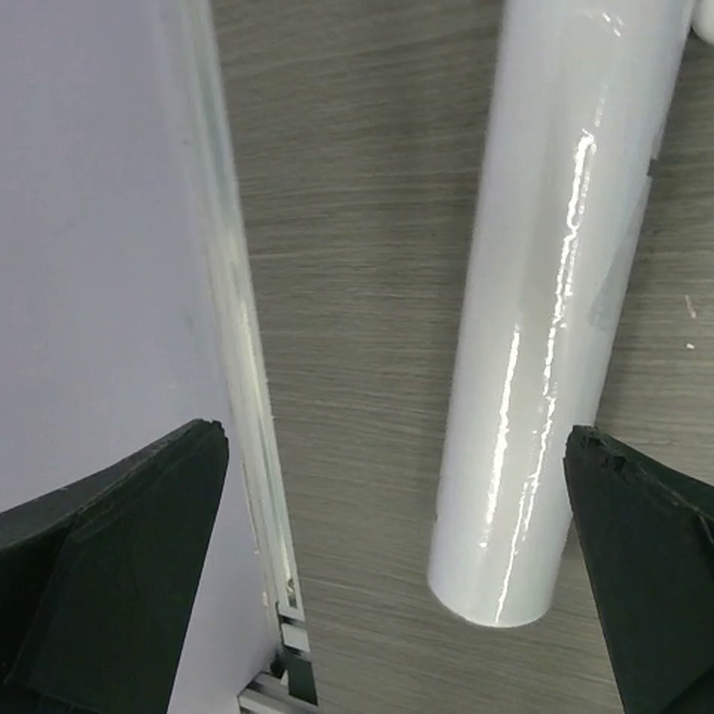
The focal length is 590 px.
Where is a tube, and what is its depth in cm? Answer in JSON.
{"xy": [586, 75], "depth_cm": 19.2}
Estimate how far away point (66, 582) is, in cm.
7.8
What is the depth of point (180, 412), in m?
0.413
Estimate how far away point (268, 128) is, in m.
0.322
